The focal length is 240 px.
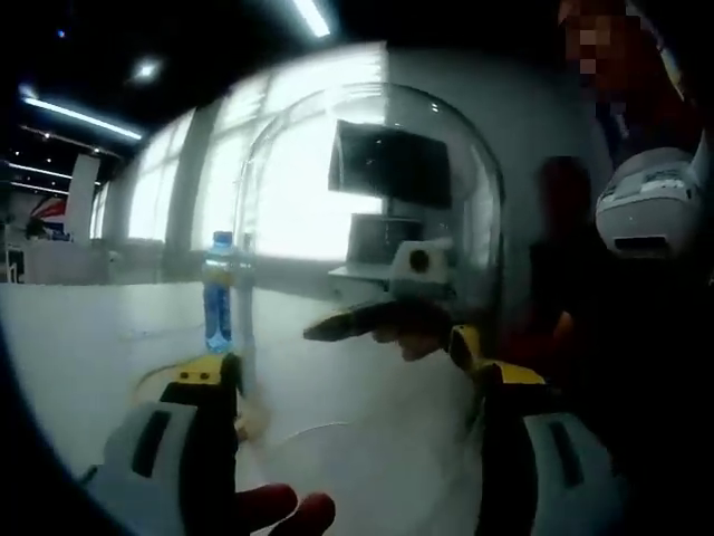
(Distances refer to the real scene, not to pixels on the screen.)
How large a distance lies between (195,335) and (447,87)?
6.055 feet

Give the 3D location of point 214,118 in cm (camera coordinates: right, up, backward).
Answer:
(-170.3, 162.5, -194.5)

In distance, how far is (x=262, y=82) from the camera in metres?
1.78

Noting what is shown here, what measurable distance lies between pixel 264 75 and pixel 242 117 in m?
0.58

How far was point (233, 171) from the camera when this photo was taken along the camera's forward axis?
1.77 meters

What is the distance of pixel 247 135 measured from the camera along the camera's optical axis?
5.781 feet

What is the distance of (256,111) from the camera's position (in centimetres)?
175.8

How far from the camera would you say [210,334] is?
1.083ft

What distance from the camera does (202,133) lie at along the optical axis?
1.99 meters

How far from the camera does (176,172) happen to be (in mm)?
2082

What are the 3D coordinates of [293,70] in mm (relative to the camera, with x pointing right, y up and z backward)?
(-676, 1845, -1674)

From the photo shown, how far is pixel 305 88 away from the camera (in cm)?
161.1

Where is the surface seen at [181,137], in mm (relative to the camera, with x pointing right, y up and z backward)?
(-2432, 1642, -2125)

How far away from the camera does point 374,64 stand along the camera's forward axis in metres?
1.43
